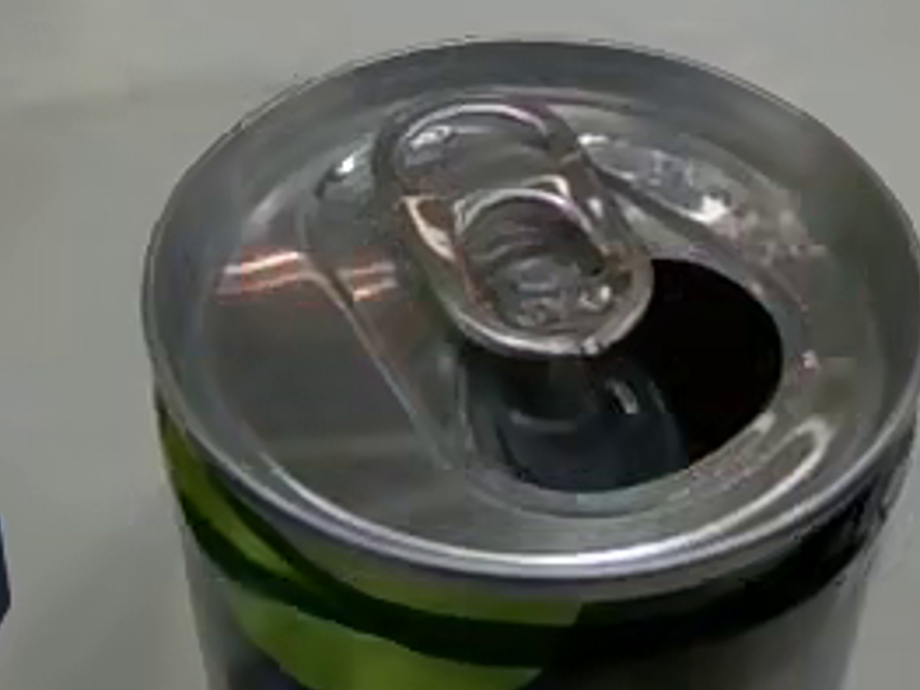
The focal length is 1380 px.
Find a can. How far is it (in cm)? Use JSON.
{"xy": [543, 586], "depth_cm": 7.6}
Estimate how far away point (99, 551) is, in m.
0.19
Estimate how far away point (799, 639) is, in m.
0.09
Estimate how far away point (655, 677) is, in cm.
8.1
